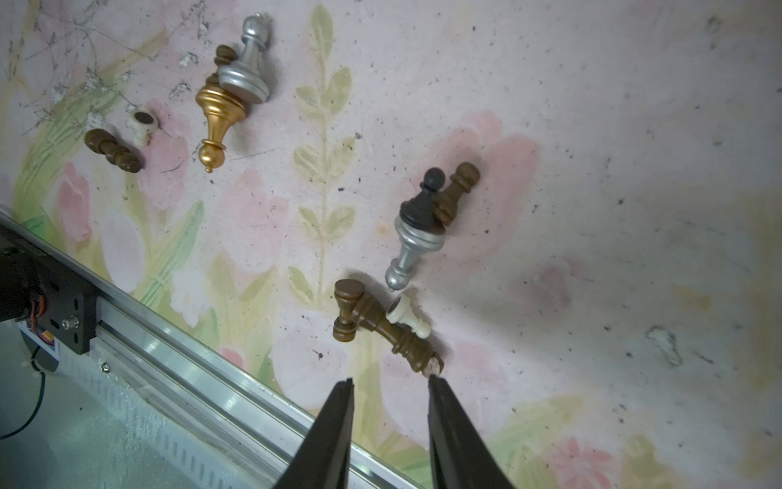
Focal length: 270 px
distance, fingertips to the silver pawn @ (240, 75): 15.8cm
